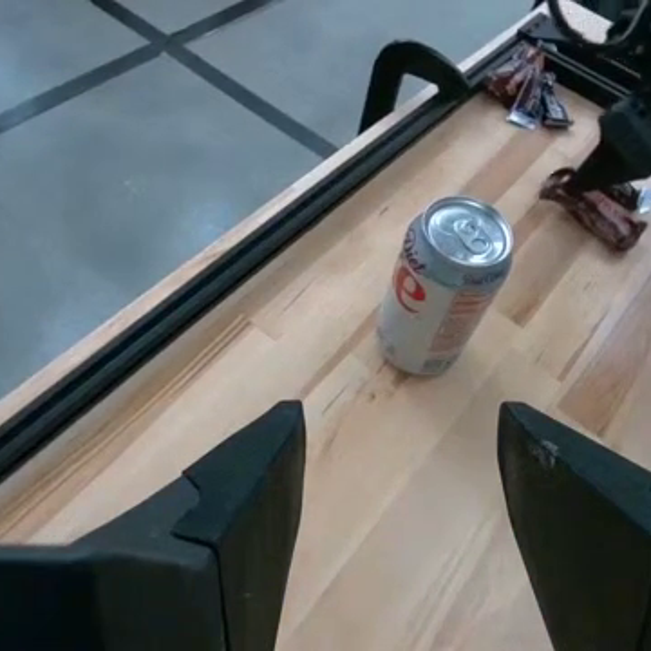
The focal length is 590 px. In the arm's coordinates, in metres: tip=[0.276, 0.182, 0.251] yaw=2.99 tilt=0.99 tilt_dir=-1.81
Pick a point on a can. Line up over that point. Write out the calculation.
Can: pixel (445, 286)
Where the gripper would land: (313, 646)
Gap right in the image ≈ 0.062 m
Gap up in the image ≈ 0.170 m
Image right, in the arm's axes = (cos(yaw), sin(yaw)) = (cos(2.99), sin(2.99)) = (-0.989, 0.151)
Image up, in the arm's axes = (-sin(yaw), cos(yaw)) = (-0.151, -0.989)
Move = gap right * image right + gap up * image up = 0.062 * (-0.989, 0.151) + 0.170 * (-0.151, -0.989) = (-0.087, -0.159) m
Target = tip + move = (0.276, 0.182) + (-0.087, -0.159) = (0.189, 0.023) m
Length of the move = sqrt((-0.087)^2 + (-0.159)^2) = 0.181 m
Lined up to begin with (within 0.02 m)? 0.181 >= 0.02, so no
